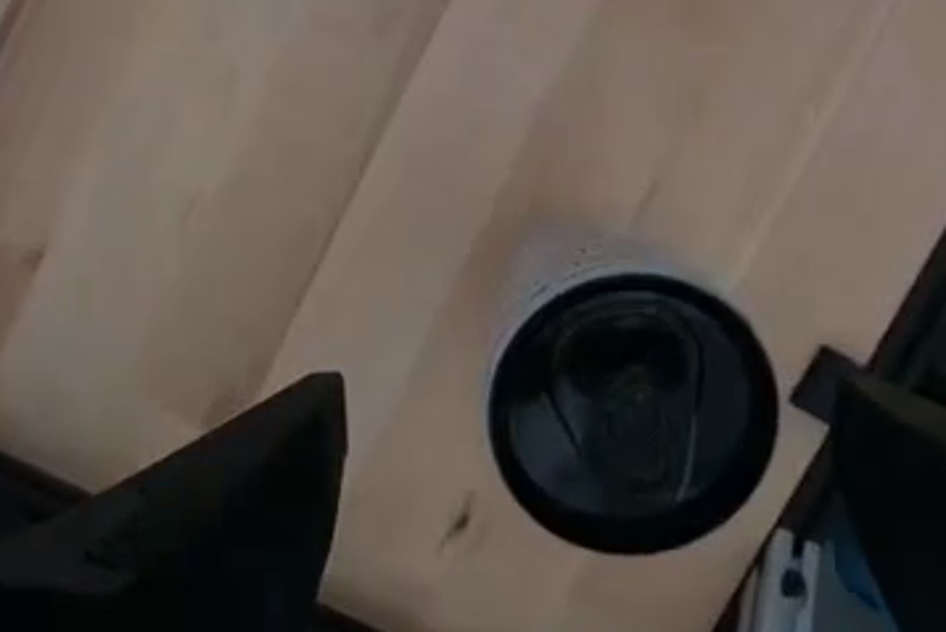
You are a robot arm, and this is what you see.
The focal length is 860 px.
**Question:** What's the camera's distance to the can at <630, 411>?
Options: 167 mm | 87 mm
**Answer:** 167 mm

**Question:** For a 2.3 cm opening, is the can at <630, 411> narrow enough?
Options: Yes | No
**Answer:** No

